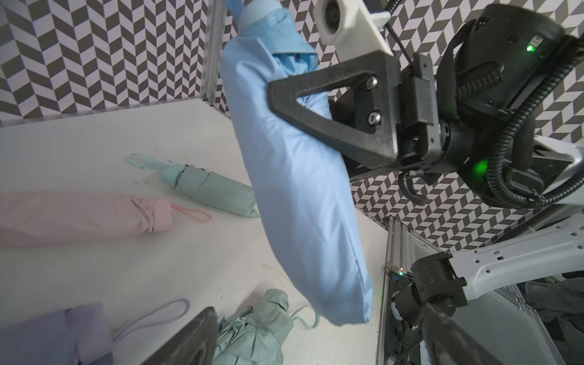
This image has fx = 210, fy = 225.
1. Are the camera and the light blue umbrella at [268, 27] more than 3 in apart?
Yep.
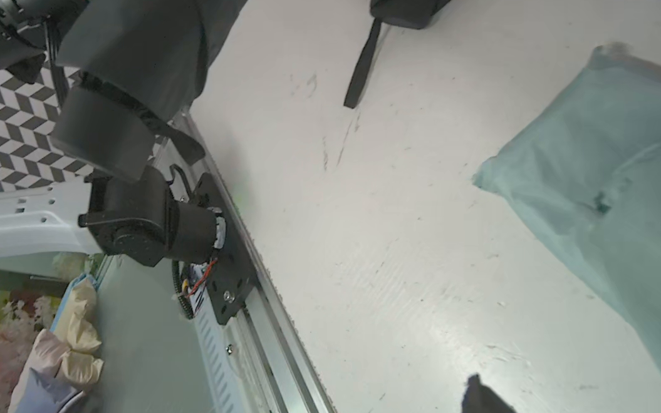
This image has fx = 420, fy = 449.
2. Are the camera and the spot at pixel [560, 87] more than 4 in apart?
Yep.
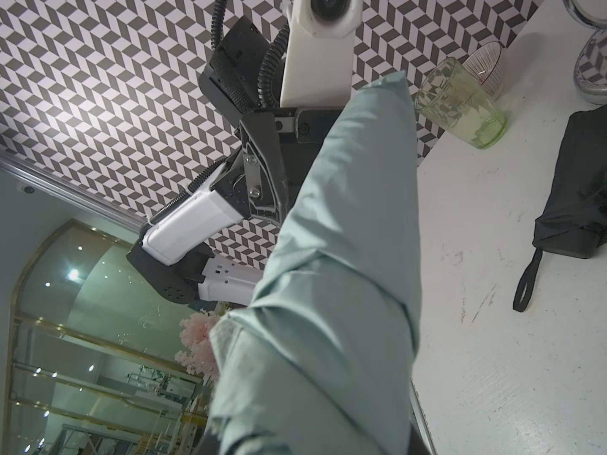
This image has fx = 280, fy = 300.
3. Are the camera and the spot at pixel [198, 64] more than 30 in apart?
Nope.
